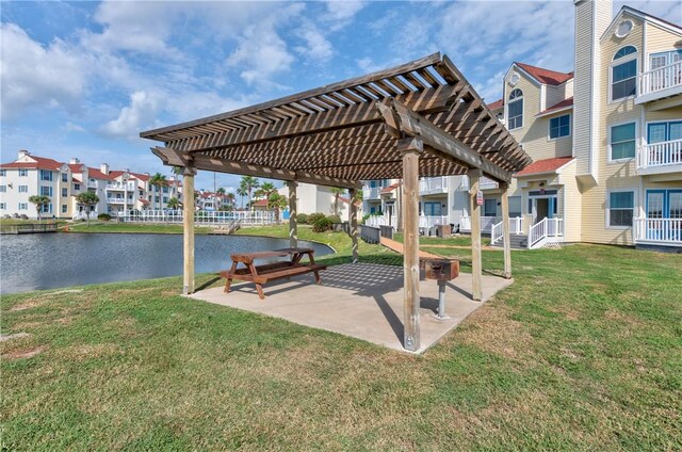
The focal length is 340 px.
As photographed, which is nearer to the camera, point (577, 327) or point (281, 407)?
point (281, 407)

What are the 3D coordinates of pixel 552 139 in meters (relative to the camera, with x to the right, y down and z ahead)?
(10.91, -4.48, 17.53)

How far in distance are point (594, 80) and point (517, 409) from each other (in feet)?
59.0

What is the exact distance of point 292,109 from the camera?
14.5 ft

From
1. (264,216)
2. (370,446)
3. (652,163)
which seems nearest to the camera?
(370,446)

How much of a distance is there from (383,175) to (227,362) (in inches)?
317

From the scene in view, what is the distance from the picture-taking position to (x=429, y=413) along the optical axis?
268 centimetres

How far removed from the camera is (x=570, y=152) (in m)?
16.8

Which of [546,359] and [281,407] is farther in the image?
[546,359]

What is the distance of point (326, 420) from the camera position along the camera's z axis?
259cm

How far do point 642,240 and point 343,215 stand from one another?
125ft

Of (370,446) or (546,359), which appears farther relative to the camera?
(546,359)

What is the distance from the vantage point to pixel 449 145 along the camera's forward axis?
15.7 feet

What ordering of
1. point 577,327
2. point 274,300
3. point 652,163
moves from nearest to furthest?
point 577,327
point 274,300
point 652,163

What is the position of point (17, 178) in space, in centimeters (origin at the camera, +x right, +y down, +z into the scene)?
(-5094, -747, 5353)

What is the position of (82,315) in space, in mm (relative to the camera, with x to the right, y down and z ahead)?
(-3876, 1334, 5098)

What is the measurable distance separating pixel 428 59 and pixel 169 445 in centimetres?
368

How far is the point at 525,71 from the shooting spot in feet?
60.7

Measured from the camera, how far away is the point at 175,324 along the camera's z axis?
4660mm

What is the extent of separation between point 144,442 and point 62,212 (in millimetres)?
72449

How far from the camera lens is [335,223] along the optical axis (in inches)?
1310

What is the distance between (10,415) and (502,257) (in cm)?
1234

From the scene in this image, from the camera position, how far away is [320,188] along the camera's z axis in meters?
47.2
